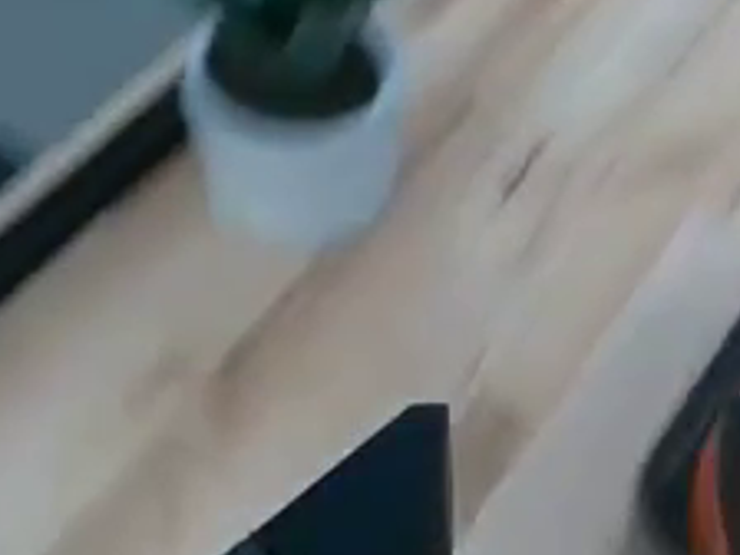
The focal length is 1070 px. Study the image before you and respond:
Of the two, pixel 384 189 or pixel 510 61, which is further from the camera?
pixel 510 61

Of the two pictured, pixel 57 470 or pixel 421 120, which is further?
pixel 421 120

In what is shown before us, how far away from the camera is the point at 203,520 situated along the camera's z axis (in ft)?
1.458

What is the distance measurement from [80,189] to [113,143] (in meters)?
0.030

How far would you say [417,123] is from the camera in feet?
1.844

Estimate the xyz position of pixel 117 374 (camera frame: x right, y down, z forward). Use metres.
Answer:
(-0.108, 0.042, 0.481)

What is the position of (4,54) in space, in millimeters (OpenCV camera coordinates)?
(-606, -375, 1862)

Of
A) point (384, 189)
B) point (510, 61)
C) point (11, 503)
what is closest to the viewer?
point (11, 503)

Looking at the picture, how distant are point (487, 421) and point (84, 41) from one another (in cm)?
158.7

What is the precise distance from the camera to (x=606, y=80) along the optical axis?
58.0cm

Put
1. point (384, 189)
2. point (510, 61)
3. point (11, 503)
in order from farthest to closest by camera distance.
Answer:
point (510, 61), point (384, 189), point (11, 503)

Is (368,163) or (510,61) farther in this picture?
(510,61)

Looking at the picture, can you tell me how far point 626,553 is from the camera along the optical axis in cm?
43.4

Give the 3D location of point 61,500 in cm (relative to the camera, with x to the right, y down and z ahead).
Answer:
(-12.3, 9.0, 44.9)

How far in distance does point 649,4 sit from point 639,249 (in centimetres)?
17.8

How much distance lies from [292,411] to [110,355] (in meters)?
0.085

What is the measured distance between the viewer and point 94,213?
528mm

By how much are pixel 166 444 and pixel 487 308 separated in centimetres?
15.5

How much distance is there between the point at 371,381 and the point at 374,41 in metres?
0.155

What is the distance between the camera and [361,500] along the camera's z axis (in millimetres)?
82

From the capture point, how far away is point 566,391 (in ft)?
1.560

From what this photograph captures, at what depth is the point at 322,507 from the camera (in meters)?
0.081

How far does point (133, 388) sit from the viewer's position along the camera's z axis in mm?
477
